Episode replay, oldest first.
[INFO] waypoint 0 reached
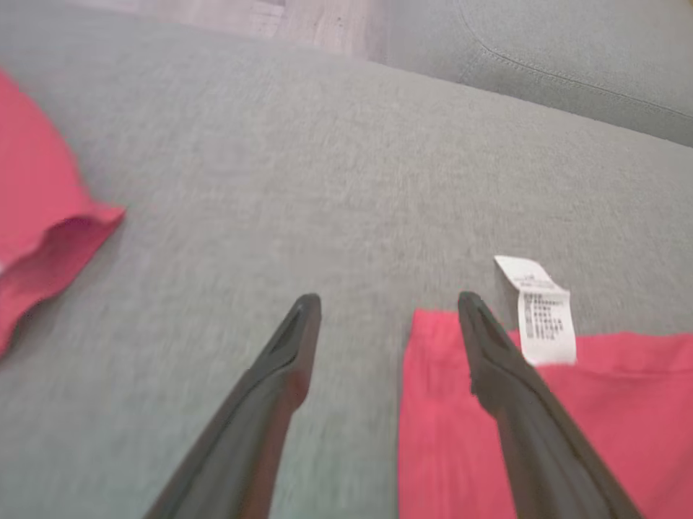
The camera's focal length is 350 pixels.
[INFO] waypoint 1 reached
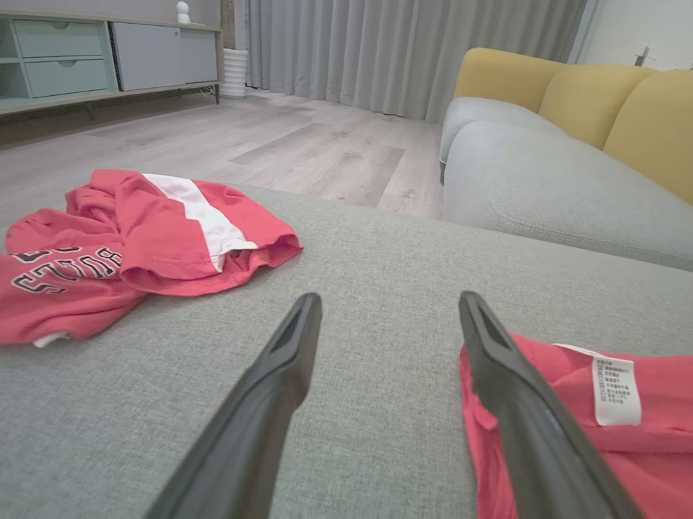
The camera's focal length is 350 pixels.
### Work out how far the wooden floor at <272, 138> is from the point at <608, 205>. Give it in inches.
74.2 in.

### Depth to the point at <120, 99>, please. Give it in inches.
96.7 in.

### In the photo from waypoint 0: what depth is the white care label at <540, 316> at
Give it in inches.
6.0 in.

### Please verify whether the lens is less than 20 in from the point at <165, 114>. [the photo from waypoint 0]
Yep.

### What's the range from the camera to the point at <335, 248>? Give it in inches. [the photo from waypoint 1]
12.8 in.

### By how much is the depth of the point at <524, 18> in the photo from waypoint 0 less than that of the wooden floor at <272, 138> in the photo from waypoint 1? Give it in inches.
68.3 in.

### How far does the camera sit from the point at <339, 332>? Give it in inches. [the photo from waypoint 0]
5.9 in.

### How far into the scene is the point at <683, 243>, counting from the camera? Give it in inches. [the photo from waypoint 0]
8.1 in.

